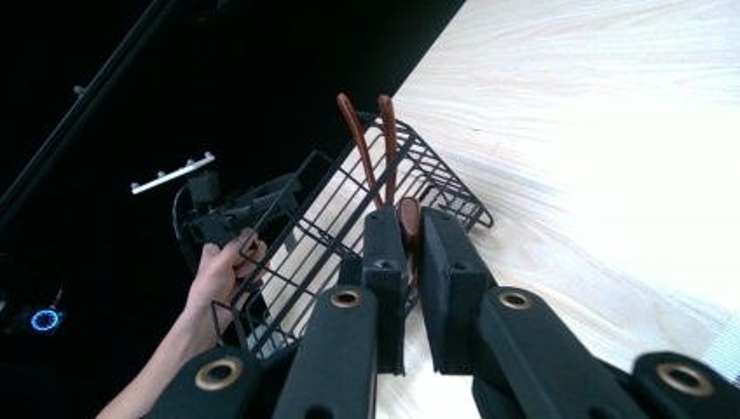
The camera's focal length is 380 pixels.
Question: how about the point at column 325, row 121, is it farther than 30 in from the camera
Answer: Yes.

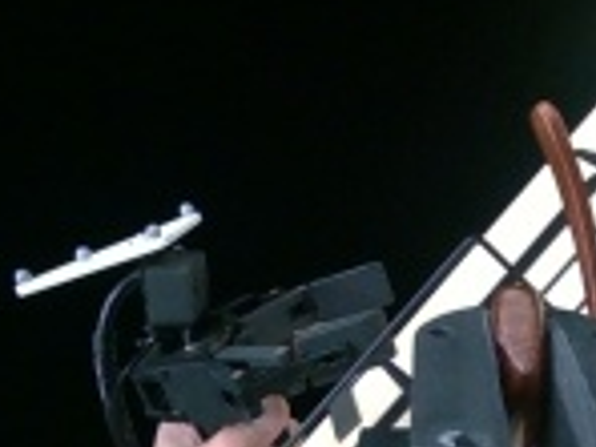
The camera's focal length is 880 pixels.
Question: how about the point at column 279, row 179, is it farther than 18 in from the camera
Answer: Yes.

